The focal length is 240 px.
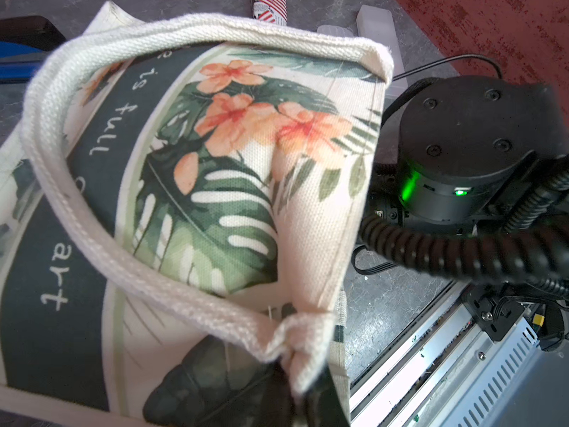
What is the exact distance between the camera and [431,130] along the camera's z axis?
114mm

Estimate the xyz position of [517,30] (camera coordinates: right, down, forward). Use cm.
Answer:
(46.5, -34.1, 44.6)

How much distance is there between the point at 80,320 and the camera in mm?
104

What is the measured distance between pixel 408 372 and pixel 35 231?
369 mm

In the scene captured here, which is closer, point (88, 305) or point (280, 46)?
point (88, 305)

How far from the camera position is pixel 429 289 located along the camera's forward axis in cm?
33.1

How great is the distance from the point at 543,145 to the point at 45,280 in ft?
0.734

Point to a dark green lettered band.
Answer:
[70, 265]

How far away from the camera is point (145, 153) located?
0.384ft

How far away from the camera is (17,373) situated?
0.106 meters

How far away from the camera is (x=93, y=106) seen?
0.141 m

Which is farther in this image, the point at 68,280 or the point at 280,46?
the point at 280,46

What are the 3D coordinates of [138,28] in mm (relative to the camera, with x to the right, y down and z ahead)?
(-86, -103, 147)

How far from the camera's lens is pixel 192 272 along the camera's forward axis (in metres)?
0.097

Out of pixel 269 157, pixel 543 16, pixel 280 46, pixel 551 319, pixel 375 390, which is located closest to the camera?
pixel 269 157

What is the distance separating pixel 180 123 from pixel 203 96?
1.8cm

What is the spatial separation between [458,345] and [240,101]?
1.273 feet

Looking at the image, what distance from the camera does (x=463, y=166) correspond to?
103 mm
